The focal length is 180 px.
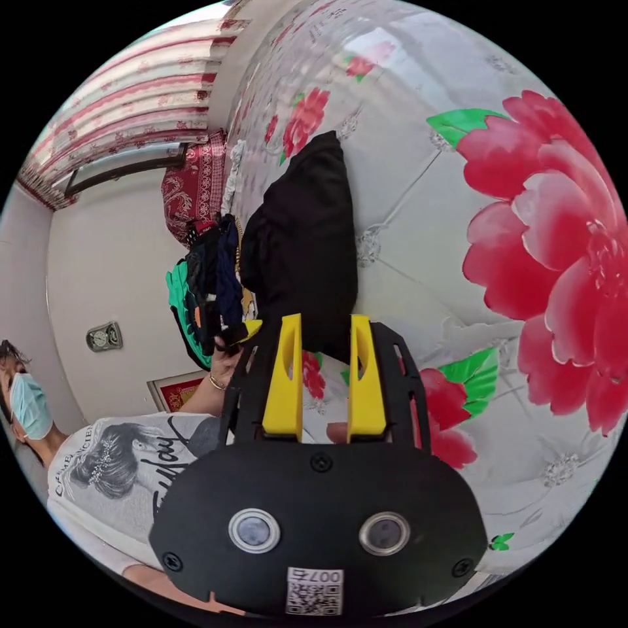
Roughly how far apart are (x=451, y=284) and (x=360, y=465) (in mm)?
120

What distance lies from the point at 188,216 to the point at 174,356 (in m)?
1.63

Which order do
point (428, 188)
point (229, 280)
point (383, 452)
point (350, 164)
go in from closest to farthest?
point (383, 452)
point (428, 188)
point (350, 164)
point (229, 280)

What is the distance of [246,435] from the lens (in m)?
0.06

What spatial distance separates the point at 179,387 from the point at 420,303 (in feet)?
9.42

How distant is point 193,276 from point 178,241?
4.823 ft

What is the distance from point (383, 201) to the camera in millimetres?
133

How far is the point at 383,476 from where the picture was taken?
1.53 inches

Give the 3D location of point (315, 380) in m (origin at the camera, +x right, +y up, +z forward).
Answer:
(0.002, -0.092, 0.281)

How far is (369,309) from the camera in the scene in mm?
171

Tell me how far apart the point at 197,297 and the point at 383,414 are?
1.07 meters

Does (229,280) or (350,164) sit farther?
(229,280)

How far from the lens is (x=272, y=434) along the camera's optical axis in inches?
2.34

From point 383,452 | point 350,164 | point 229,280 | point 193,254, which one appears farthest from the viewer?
point 193,254

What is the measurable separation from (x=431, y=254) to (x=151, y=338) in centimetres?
259.8

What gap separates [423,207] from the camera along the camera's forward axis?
4.17 inches

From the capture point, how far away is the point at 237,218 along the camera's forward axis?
713 millimetres

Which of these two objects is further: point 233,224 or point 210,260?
point 210,260

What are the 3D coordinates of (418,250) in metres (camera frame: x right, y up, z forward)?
(0.078, 0.053, 0.118)

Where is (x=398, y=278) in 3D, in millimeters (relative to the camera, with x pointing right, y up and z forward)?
(69, 36, 139)

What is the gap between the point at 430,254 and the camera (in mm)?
111

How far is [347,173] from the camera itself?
0.521 ft

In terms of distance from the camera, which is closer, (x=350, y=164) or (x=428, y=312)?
(x=428, y=312)
